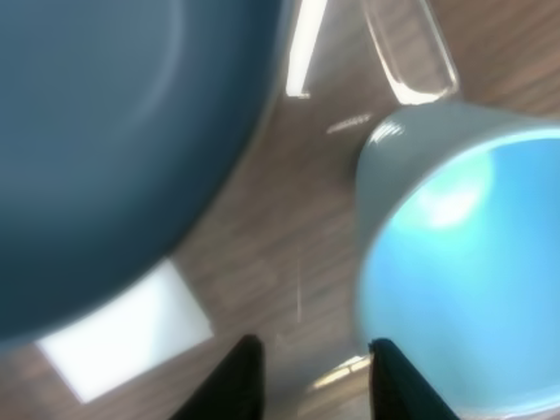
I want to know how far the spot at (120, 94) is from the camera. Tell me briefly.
6.6 inches, roughly.
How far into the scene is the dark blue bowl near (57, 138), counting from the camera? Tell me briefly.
Its depth is about 6.8 inches.
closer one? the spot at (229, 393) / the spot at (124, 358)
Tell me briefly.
The spot at (229, 393), by the look of it.
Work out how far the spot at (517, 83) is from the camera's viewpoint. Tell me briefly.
That's 6.7 inches.
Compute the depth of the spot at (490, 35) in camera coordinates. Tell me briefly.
Close to 6.5 inches.
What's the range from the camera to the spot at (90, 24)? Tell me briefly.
That's 6.4 inches.
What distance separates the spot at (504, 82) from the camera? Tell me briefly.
Around 6.7 inches.
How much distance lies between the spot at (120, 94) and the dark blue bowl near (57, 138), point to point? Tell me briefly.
1.2 inches or so.
